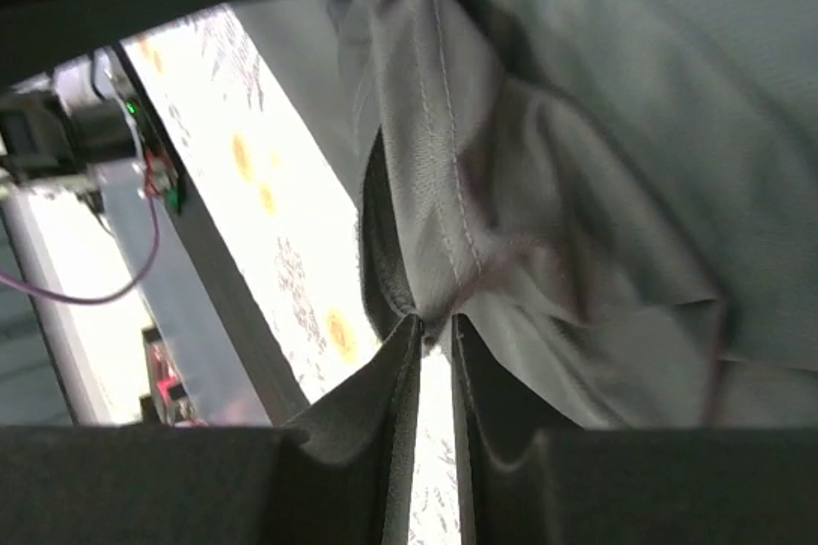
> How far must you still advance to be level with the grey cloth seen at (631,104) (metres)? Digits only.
0.048
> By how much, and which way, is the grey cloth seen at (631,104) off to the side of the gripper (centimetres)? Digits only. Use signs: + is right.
5.1
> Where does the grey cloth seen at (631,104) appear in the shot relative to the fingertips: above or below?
above
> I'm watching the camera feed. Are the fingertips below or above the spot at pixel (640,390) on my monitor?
above
